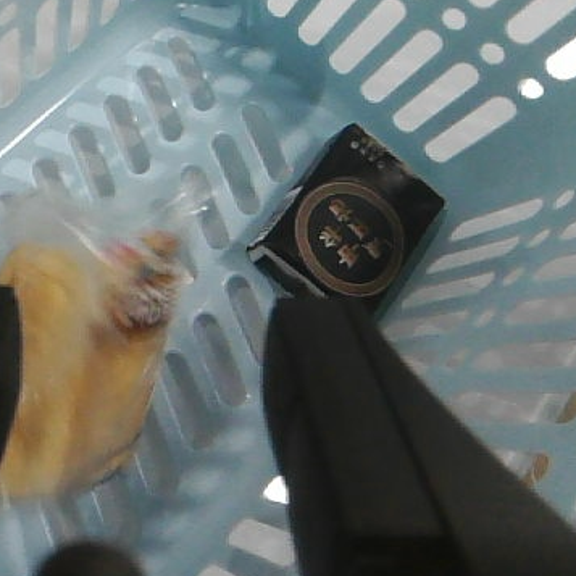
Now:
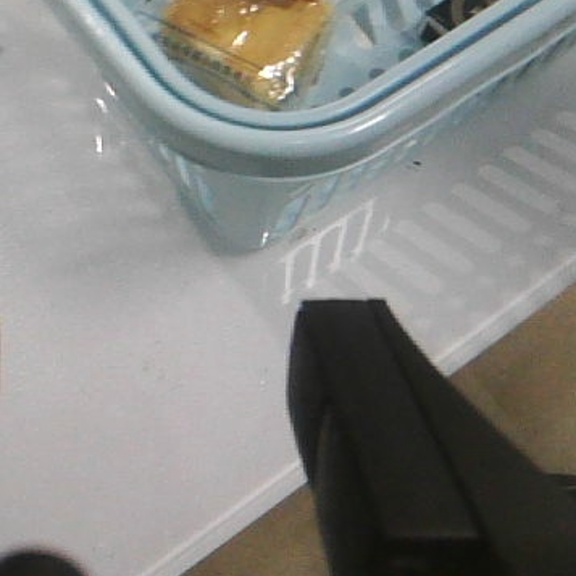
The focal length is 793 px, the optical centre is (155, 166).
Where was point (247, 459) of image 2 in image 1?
out of view
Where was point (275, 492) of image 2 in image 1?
out of view
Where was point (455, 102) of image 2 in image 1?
out of view
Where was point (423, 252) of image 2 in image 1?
out of view
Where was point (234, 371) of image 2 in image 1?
out of view
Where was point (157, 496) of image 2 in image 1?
out of view
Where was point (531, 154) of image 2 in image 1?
hidden
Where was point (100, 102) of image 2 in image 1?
out of view
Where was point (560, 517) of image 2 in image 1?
on the gripper
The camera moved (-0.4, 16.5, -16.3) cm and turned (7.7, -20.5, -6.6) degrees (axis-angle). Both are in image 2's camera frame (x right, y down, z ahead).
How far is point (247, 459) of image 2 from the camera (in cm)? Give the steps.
Same point in image 1: out of view, so can't triangulate
Depth: about 37.0 cm
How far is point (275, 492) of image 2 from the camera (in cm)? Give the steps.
Same point in image 1: out of view, so can't triangulate
Depth: about 36.3 cm
